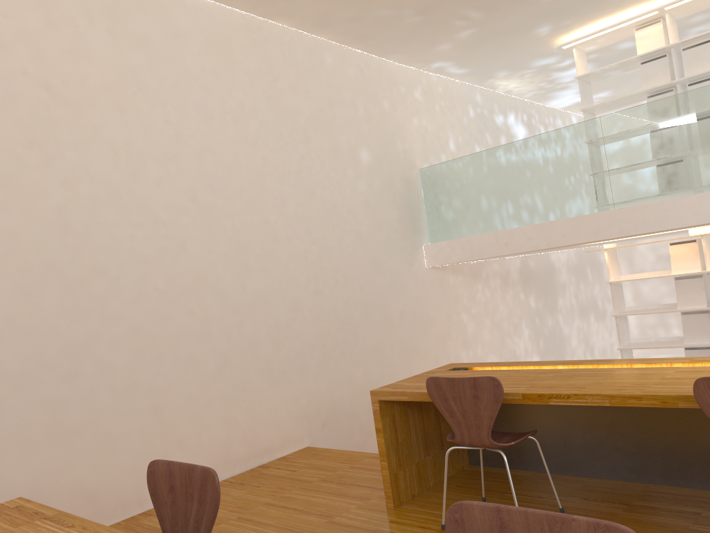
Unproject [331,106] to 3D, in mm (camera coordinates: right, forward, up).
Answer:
(-203, 5361, 1393)

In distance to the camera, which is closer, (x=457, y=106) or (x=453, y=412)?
(x=453, y=412)

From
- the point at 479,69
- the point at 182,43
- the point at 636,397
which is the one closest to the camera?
the point at 636,397

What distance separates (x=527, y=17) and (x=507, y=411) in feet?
12.1

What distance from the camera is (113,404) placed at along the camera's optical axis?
11.9ft

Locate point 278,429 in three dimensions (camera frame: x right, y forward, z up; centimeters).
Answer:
(-56, 448, -119)

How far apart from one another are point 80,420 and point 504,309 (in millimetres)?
4909

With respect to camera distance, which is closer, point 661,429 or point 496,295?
point 661,429

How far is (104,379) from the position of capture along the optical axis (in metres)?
3.59

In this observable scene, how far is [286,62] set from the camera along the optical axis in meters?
5.02

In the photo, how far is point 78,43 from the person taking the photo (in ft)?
12.3

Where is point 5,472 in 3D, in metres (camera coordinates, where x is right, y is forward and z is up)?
(-1.80, 3.16, -1.06)

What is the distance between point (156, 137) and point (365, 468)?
99.9 inches

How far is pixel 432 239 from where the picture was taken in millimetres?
6145

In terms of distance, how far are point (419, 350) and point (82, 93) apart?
361 cm

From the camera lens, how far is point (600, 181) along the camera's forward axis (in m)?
5.00

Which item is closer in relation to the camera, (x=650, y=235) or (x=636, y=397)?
(x=636, y=397)

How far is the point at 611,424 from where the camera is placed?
10.1 feet

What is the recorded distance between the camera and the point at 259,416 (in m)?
4.38

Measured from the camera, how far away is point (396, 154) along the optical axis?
5.96 metres

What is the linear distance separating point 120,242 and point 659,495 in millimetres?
3224

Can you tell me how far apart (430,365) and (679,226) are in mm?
2505

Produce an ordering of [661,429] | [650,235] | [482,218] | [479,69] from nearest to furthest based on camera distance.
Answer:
1. [661,429]
2. [482,218]
3. [650,235]
4. [479,69]
